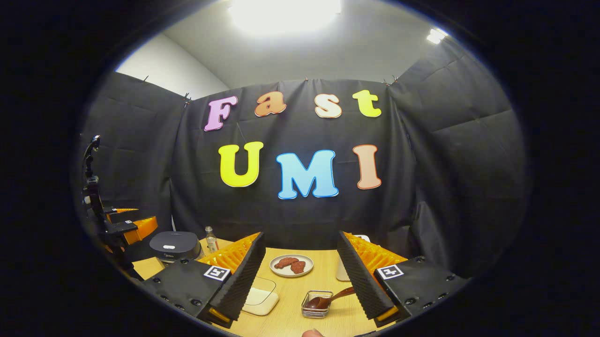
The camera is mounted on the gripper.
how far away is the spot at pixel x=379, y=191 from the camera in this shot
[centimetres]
I'd say 87.3 cm.
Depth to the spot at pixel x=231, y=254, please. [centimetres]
I'd say 9.1 cm.
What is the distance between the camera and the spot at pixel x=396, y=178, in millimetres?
That's 847 mm.
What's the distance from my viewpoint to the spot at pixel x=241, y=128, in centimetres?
Looks like 98.8 cm.
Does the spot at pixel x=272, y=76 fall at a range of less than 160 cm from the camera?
no
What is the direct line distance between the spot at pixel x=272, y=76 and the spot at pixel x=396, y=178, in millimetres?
Estimated: 3139 mm.
